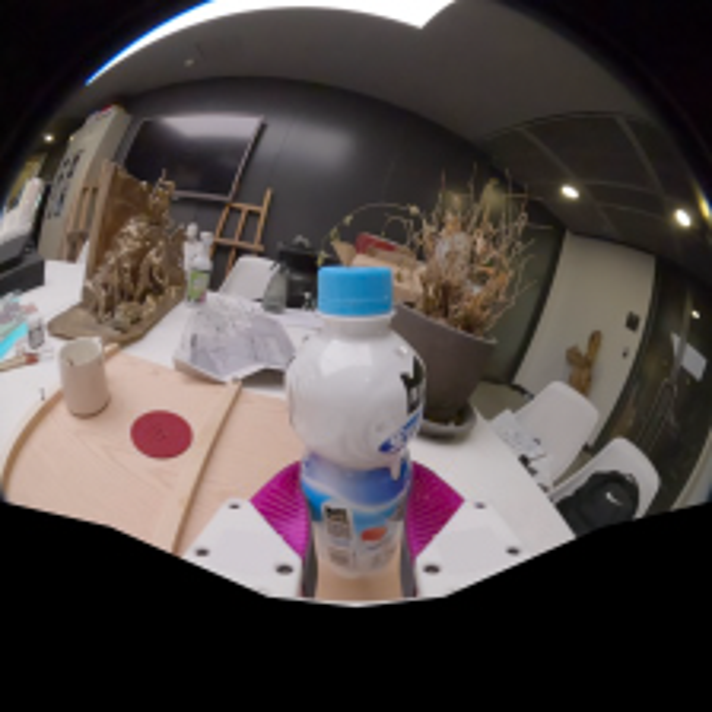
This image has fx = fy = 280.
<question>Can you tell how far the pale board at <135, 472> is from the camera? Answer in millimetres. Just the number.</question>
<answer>207</answer>
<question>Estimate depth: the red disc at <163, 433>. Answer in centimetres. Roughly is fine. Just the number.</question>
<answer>28</answer>
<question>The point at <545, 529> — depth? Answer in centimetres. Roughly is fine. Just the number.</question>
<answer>30</answer>
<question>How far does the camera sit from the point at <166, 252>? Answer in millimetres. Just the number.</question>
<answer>621</answer>
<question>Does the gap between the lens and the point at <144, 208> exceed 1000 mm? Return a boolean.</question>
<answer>false</answer>
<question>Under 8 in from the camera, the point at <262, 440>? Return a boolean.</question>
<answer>false</answer>
